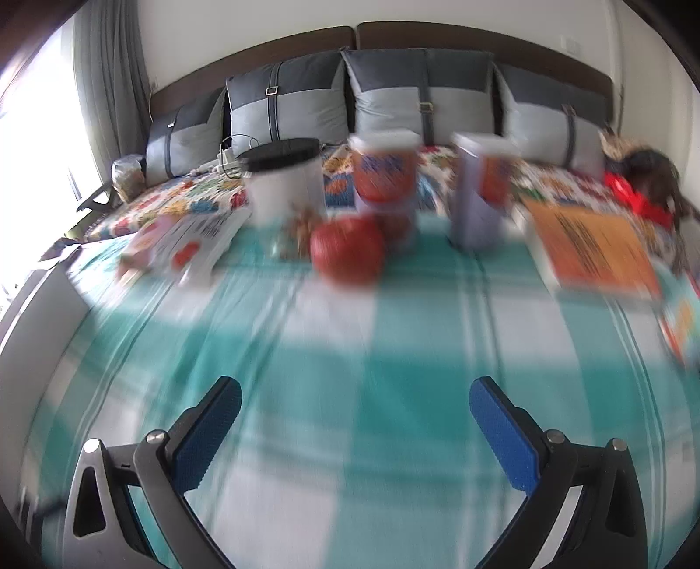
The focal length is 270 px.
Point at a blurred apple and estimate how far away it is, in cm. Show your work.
Location: (348, 252)
Edge pixels: (309, 249), (387, 249)
Apparent span = 387 - 309 = 78 px
Physical span ≈ 6.6 cm
Depth = focal length · physical span / apparent span = 270 · 6.6 / 78 = 22.8 cm
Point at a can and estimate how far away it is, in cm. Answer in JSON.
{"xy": [479, 193], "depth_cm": 21.3}
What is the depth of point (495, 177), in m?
0.197
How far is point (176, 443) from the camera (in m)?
0.058
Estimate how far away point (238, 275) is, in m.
0.271
